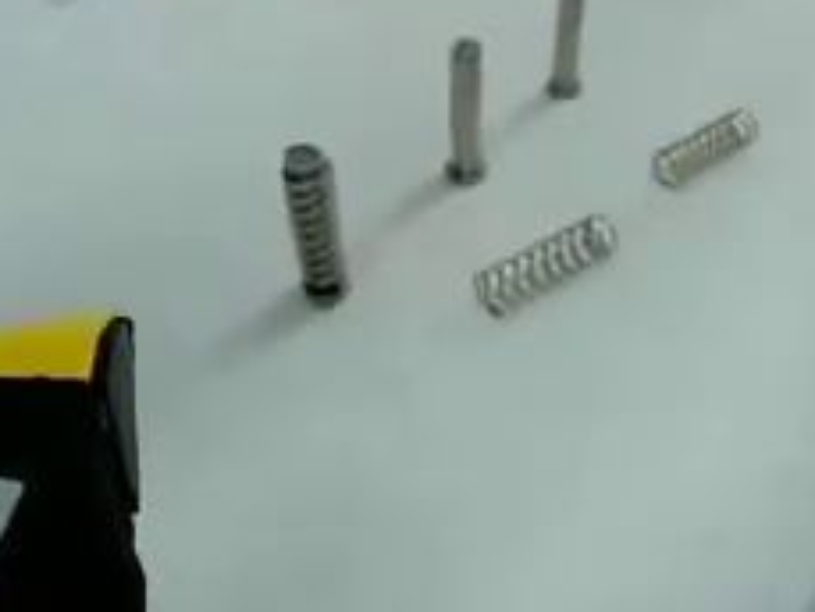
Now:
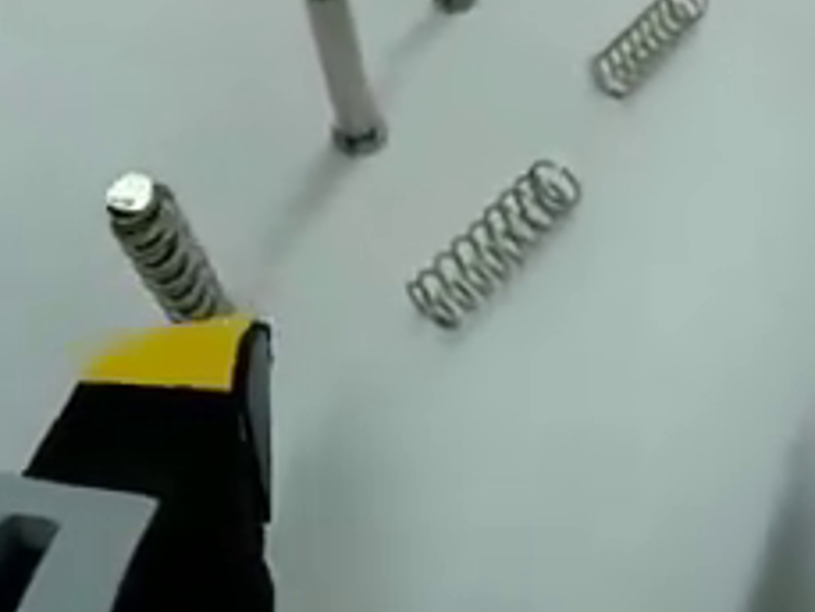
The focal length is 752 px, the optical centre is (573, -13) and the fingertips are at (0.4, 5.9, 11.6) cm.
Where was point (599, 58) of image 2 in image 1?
[662, 154]
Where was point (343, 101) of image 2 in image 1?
[460, 144]
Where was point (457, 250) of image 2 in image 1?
[517, 260]
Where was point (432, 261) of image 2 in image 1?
[497, 263]
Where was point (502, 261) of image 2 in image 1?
[549, 278]
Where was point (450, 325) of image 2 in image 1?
[500, 315]
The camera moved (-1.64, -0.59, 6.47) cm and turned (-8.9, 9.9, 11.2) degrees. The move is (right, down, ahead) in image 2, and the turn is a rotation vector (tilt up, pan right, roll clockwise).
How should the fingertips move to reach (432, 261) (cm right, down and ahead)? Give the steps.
Same point in image 1: (497, 263)
Lens distortion: significant, but it mostly cancels in the depth
Without the rotation = (497, 263) rotated by (8.9, -9.9, -11.2) degrees = (413, 164)
Shift in y = 164 - 261 = -97 px
Pixels from centre = 164 - (-13) = 177 px
Depth = (focal length · move down - pixels from centre · move ahead) / shift = (752 · (-0.59) - 177 · 6.47) / (-97) = (-443.68 - 1145.19) / (-97) = -1588.87 / (-97) = 16.4 cm
Right of the camera ≈ -3.3 cm
Down from the camera ≈ 6.3 cm
From the fingertips = (right, down, depth) - fingertips = (-3.3, 6.3, 16.4) - (0.4, 5.9, 11.6) = (-3.7, 0.4, 4.8) cm
Would closing now pinch that exact spot? no
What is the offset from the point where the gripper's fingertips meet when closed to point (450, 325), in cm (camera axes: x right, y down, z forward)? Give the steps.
Same point in image 1: (500, 315)
Lens distortion: significant, but it mostly cancels in the depth
Without the rotation = (500, 315) rotated by (8.9, -9.9, -11.2) degrees = (427, 210)
Shift in y = 210 - 325 = -115 px
Pixels from centre = 210 - (-13) = 223 px
Depth = (focal length · move down - pixels from centre · move ahead) / shift = (752 · (-0.59) - 223 · 6.47) / (-115) = (-443.68 - 1442.81) / (-115) = -1886.49 / (-115) = 16.4 cm
Right of the camera ≈ -2.9 cm
Down from the camera ≈ 8.0 cm
From the fingertips = (right, down, depth) - fingertips = (-2.9, 8.0, 16.4) - (0.4, 5.9, 11.6) = (-3.3, 2.1, 4.8) cm
Would closing now pinch that exact spot? no
